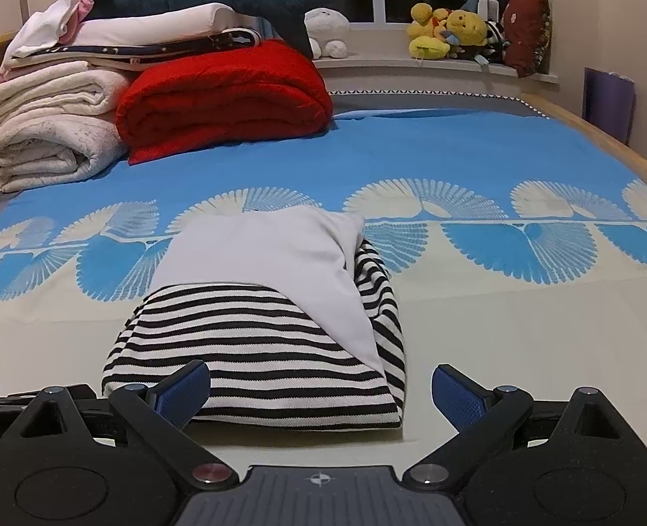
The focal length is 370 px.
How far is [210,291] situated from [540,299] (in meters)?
0.39

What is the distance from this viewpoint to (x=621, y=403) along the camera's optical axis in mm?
271

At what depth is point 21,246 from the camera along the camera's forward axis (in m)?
0.64

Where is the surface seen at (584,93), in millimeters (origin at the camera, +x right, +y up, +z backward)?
(1015, 676, -1062)

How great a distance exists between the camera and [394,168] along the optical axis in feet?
2.44

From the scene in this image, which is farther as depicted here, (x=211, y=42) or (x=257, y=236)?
(x=211, y=42)

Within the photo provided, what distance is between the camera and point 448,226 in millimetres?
553

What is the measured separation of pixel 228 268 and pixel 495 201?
48.9cm

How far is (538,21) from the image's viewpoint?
1060mm

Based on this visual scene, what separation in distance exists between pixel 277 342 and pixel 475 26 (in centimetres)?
153.5

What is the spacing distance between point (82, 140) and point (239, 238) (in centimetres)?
80.0

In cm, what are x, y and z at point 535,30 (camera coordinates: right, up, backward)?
(85.3, 95.5, -109.4)

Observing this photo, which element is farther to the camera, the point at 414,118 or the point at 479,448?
the point at 414,118

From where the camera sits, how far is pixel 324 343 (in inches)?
12.20

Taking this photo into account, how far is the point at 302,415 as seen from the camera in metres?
0.27

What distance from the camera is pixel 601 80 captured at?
0.97 metres

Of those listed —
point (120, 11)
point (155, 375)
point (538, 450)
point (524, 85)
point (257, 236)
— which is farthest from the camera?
point (524, 85)

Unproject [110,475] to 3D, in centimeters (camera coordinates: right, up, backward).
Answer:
(-3.7, -3.6, -4.8)

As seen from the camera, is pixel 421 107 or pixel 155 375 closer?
pixel 155 375

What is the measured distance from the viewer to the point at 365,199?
2.093 ft

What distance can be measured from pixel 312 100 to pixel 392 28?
4.766 feet

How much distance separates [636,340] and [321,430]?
399mm

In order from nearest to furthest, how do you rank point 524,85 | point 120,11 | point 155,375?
1. point 155,375
2. point 120,11
3. point 524,85
